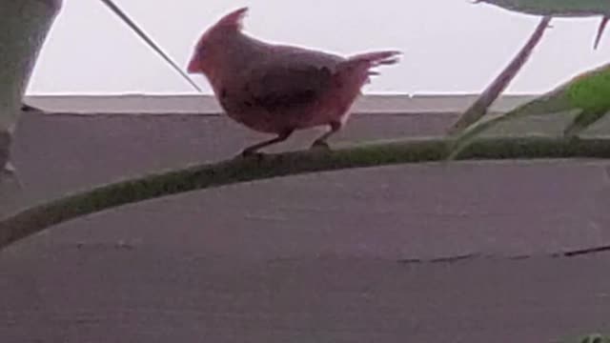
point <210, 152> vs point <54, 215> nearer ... point <54, 215>
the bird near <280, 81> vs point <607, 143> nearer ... point <607, 143>
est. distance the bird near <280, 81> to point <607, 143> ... 0.36 meters
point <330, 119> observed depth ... 1.67 meters
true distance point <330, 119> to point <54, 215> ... 0.30 meters
